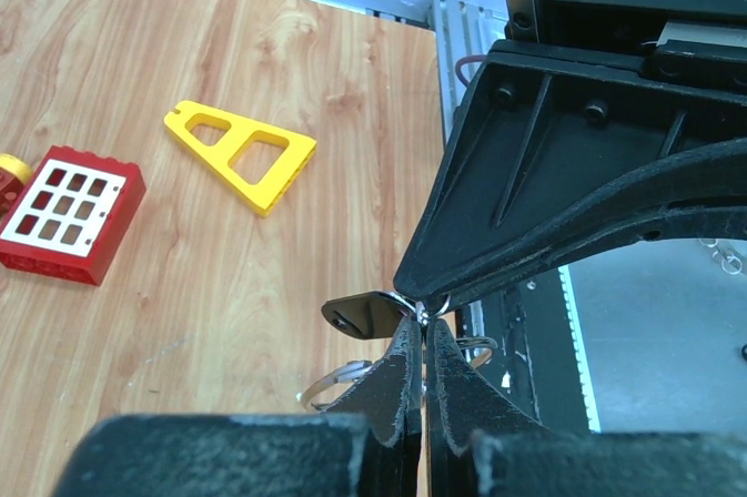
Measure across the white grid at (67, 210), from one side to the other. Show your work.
Physical size ≈ 6.0 cm
Edges: (28, 190), (101, 228)
Size in the image = sqrt((101 - 28)^2 + (228 - 190)^2) = 82 px
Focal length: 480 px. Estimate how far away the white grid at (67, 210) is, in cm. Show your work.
Depth = focal length * physical size / size in the image = 480 * 6.0 / 82 = 35.1 cm
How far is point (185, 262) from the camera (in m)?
0.396
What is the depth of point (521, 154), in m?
0.143
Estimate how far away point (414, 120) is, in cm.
55.0
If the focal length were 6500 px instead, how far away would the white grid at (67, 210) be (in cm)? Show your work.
Depth = focal length * physical size / size in the image = 6500 * 6.0 / 82 = 475.6 cm
